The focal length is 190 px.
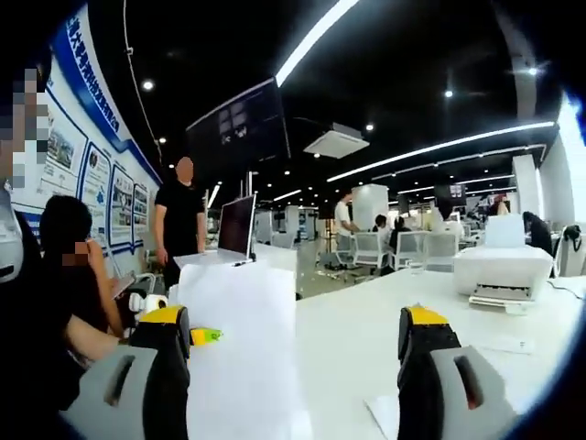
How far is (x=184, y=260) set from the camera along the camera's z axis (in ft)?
2.201

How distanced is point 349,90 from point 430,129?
1.859 metres

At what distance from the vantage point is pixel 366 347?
1.062 feet

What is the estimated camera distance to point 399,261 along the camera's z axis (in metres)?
2.327

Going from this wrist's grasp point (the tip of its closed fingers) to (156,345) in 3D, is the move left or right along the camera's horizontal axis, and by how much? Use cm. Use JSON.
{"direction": "left", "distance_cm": 7.1}

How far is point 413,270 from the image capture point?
2.708ft

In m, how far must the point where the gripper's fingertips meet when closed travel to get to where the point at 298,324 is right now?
0.401

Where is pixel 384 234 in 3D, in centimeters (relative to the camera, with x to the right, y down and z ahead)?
(142.3, 17.5, 279.7)

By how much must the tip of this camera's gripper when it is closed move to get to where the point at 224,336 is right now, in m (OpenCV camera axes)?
(-0.116, 0.118, 0.116)

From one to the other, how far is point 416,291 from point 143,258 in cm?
406.6

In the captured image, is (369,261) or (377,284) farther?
(369,261)

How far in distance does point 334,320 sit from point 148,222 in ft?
14.760

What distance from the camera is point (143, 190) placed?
9.858 feet

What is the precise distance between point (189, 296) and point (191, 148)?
0.855 m

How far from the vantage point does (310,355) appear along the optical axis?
0.321m

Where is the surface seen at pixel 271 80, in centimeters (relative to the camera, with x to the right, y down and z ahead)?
(-8.4, -54.8, 59.1)

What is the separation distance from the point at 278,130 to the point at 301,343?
2.169 feet

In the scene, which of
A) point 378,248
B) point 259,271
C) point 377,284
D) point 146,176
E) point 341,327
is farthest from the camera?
point 146,176

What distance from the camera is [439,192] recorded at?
2.319 metres

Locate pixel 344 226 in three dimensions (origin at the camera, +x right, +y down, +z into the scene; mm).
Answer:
(883, 65, 3247)

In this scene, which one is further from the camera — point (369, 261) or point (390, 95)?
point (369, 261)

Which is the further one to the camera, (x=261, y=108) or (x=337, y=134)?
(x=337, y=134)

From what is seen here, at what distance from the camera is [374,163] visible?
169.99 inches

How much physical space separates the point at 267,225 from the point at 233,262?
3297 mm

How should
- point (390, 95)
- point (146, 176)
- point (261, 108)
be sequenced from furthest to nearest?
point (146, 176) → point (390, 95) → point (261, 108)

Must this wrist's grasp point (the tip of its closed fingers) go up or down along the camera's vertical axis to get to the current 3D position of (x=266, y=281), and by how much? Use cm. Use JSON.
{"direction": "down", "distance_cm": 3.5}

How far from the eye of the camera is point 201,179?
87.4cm
